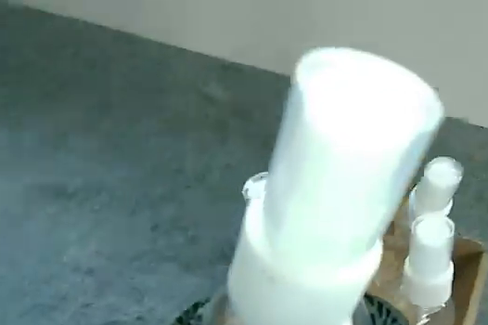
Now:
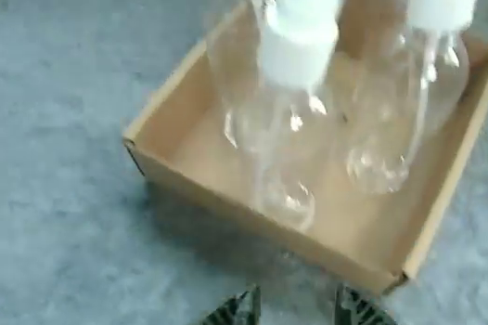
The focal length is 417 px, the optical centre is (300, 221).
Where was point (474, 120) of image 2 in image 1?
out of view
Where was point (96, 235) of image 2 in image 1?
out of view
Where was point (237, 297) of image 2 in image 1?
on the gripper
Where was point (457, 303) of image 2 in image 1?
out of view
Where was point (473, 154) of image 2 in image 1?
out of view
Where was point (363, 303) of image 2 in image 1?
on the gripper
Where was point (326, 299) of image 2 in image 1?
out of view
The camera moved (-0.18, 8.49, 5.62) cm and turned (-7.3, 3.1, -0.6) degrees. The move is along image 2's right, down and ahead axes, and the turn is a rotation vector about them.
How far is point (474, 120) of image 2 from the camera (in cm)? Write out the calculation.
In image 1: out of view, so can't triangulate
Depth by eye ≈ 21.5 cm
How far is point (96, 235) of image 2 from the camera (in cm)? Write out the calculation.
In image 1: out of view, so can't triangulate
Depth by eye ≈ 22.0 cm
